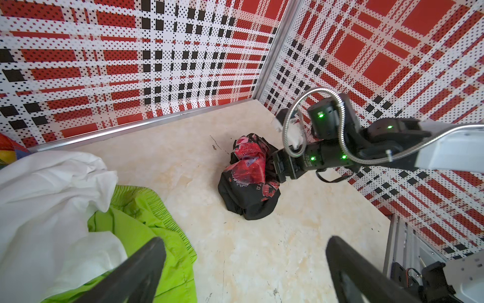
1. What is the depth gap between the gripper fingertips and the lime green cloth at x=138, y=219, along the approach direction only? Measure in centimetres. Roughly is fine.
16 centimetres
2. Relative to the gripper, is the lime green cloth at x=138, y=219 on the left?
yes
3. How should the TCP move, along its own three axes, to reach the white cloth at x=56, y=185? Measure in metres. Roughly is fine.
left 0.24 metres; down 0.05 metres; forward 0.12 metres
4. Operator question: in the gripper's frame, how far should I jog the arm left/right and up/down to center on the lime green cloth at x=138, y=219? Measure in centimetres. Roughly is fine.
left 19 centimetres; down 15 centimetres
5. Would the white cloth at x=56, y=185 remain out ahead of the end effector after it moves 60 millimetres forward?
yes
